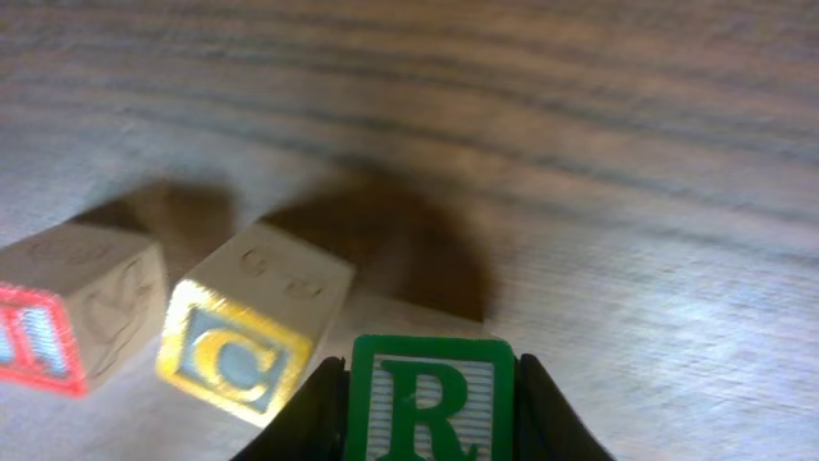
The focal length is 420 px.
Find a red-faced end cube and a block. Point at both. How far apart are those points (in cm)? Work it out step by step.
Red-faced end cube: at (41, 364), depth ≈ 9.9 cm
Block: at (83, 288), depth ≈ 9.3 cm
Difference in the image plane ≈ 2.4 cm
Depth difference = 9.9 - 9.3 = 0.6 cm
Total distance = √(difference in the image plane² + depth difference²) = √(2.4² + 0.6²) = 2.5 cm
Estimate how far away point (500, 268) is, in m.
0.101
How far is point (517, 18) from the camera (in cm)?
7.9
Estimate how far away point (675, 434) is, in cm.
11.2
